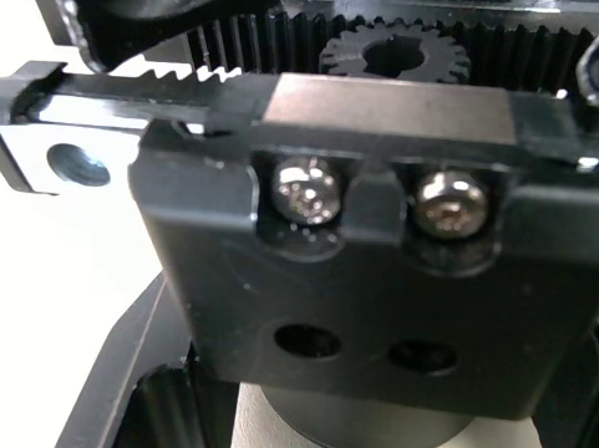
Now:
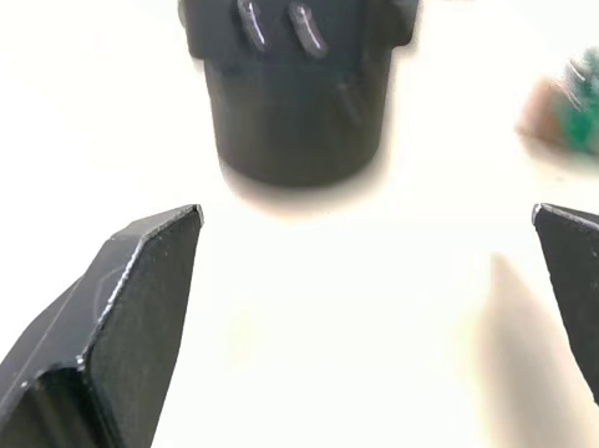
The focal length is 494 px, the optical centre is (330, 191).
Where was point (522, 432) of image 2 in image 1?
out of view
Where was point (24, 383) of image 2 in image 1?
on the gripper
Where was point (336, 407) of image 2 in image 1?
out of view
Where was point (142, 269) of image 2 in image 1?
on the gripper
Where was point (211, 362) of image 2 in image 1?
out of view
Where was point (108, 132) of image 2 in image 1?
[87, 321]
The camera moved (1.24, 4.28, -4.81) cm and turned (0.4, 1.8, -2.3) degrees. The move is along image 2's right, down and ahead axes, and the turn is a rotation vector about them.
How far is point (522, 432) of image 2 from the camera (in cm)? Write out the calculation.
In image 1: out of view, so can't triangulate
Estimated depth ≈ 8.8 cm
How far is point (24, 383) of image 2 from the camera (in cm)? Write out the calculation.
In image 1: it moves with the camera, so can't triangulate
Estimated depth ≈ 5.4 cm
